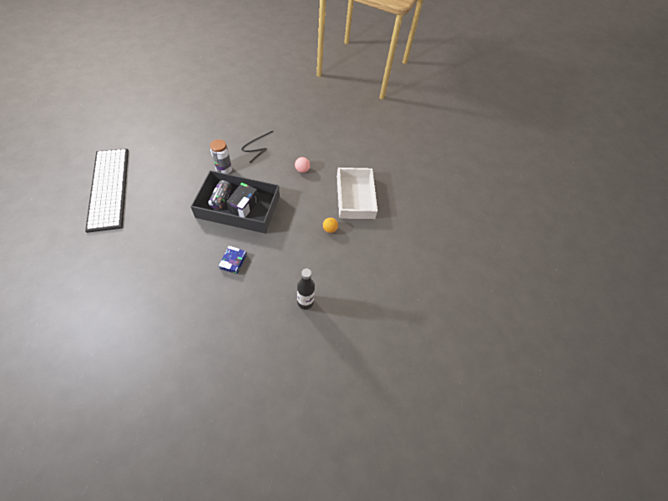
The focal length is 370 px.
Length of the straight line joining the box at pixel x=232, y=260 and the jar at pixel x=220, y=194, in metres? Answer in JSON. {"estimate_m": 0.30}
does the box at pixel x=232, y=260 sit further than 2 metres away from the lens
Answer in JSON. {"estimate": false}
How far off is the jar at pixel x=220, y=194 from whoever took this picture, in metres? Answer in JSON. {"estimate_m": 1.52}
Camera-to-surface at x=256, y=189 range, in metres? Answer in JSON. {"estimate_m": 1.60}
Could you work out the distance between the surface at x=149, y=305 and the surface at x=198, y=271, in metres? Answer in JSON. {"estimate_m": 0.20}
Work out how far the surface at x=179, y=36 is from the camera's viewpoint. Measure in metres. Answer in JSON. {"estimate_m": 2.18}
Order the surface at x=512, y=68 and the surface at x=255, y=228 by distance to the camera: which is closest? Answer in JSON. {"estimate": "surface at x=255, y=228"}
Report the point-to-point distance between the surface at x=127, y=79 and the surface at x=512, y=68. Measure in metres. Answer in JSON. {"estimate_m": 2.19}
